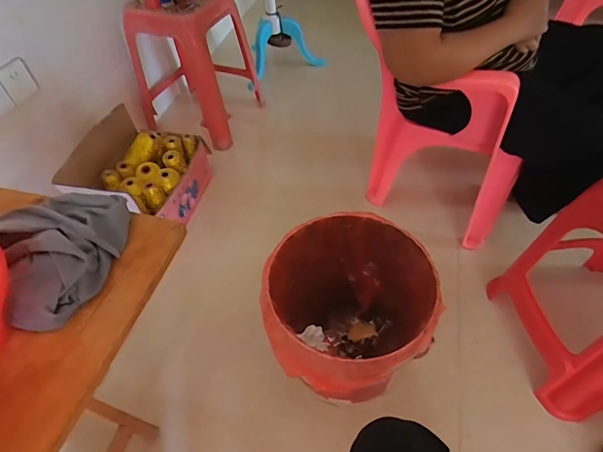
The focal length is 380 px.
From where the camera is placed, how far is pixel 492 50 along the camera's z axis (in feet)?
2.589

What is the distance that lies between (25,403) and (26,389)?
12 mm

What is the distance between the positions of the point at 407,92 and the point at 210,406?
85.1 cm

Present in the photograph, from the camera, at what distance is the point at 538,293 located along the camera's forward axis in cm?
103.3

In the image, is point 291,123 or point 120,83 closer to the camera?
point 120,83

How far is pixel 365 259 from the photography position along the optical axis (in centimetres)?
86.1

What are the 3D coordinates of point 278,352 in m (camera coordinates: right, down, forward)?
(-0.040, 0.219, 0.665)

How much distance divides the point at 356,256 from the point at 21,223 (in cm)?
61.7

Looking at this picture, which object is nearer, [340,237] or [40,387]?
[40,387]

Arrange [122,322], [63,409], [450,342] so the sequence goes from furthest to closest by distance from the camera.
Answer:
[450,342] > [122,322] > [63,409]

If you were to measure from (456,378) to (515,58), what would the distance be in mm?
721

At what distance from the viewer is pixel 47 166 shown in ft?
3.640

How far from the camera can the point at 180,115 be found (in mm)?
1638

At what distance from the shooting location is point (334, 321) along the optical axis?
3.053 ft

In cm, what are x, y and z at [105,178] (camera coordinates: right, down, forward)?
(-54.6, -13.2, 108.4)

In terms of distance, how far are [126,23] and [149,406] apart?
1.134 metres

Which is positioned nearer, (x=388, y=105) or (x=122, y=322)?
(x=122, y=322)

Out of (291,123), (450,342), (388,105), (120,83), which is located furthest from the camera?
(291,123)

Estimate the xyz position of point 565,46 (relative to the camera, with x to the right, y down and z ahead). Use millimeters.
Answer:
(755, -515, 1069)

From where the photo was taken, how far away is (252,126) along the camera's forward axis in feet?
5.887

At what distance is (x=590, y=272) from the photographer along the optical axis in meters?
1.013

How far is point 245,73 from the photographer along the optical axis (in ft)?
4.891

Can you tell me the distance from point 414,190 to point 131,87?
102.5 cm
